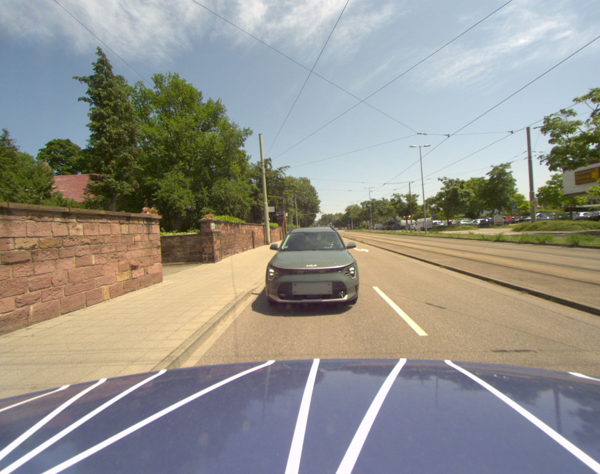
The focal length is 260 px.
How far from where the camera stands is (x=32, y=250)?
452 cm

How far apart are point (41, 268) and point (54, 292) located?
475mm

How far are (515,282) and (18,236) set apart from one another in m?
10.2

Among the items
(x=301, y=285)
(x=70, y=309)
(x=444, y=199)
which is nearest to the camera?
(x=301, y=285)

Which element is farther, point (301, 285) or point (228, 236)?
point (228, 236)

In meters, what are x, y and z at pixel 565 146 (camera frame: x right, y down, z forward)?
(22.06, -7.53, 19.52)

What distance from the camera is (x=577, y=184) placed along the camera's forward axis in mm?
25484

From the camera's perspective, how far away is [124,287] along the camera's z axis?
21.2 ft

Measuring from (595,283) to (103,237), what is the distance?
1127 centimetres

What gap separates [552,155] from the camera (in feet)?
56.0

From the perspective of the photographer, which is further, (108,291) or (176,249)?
(176,249)

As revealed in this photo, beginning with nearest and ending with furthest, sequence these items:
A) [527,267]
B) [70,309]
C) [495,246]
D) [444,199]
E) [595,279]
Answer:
[70,309] → [595,279] → [527,267] → [495,246] → [444,199]

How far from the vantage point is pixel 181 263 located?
12.9 metres

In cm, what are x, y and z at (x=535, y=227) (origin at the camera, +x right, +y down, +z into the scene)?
(2293, -92, 2319)

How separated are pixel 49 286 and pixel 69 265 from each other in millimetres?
506

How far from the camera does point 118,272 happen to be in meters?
6.26

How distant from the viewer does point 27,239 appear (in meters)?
4.45

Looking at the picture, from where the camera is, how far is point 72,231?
5.24 m

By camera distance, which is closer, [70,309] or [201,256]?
[70,309]

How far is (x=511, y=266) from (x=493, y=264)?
58cm

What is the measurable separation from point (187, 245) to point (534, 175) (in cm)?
3172

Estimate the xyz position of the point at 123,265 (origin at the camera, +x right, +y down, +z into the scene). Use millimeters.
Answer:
(-4186, 687, 6476)

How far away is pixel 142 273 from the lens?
23.3 feet
